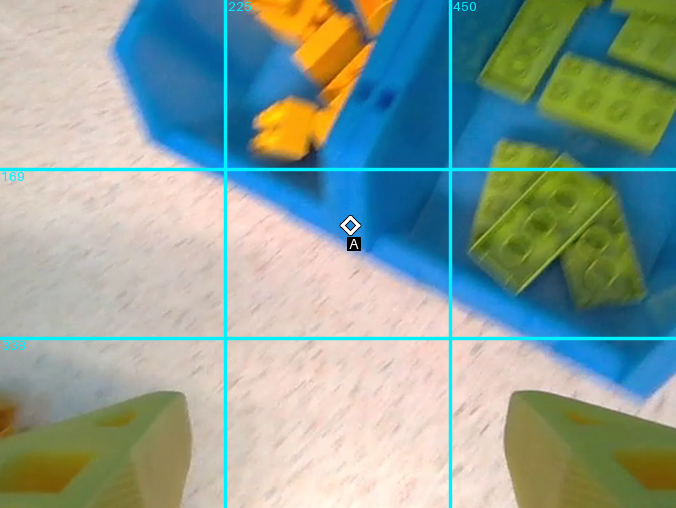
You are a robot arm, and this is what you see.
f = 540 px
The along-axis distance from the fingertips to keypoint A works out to 17.1 cm.
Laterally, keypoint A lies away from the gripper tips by 0.4 cm right.
